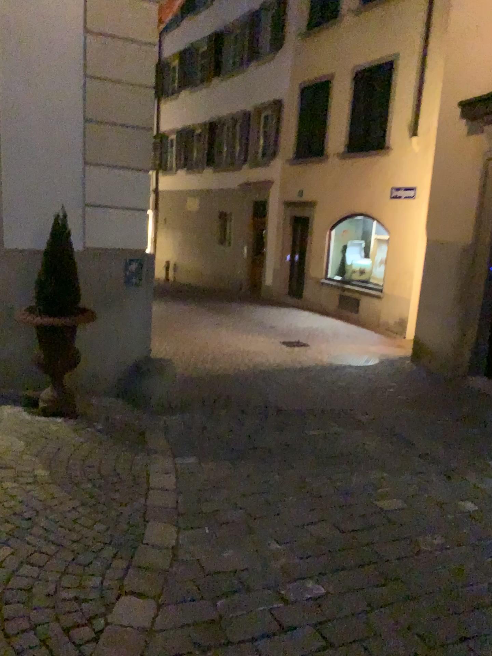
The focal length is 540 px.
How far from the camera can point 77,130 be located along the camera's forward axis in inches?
163

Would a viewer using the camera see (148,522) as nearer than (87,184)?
Yes

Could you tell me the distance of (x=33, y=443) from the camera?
10.8ft

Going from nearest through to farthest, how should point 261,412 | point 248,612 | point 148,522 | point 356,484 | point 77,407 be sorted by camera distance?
point 248,612, point 148,522, point 356,484, point 77,407, point 261,412

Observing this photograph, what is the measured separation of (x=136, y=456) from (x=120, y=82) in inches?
110

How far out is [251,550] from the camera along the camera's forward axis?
8.16 ft

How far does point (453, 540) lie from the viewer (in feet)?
8.81

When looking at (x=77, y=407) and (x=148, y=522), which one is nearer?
(x=148, y=522)

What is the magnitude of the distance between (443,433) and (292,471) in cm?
157

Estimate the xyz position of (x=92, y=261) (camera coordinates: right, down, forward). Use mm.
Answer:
(-1228, -478, 4371)

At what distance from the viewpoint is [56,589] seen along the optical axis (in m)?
2.05

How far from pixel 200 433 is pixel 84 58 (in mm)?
2912

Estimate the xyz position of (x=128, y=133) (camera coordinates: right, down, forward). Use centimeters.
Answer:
(-92, -148, 428)

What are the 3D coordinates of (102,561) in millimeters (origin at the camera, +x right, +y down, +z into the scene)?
(-594, 1003, 2268)

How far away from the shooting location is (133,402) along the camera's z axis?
447cm

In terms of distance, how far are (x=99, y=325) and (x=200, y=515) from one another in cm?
219

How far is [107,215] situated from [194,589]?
3.04 meters

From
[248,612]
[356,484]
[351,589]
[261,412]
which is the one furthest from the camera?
[261,412]

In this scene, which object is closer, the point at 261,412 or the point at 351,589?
the point at 351,589

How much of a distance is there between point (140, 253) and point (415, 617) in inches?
132

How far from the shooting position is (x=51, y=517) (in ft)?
8.26

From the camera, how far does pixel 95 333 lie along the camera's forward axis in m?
4.50

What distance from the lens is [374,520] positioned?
2.84 metres
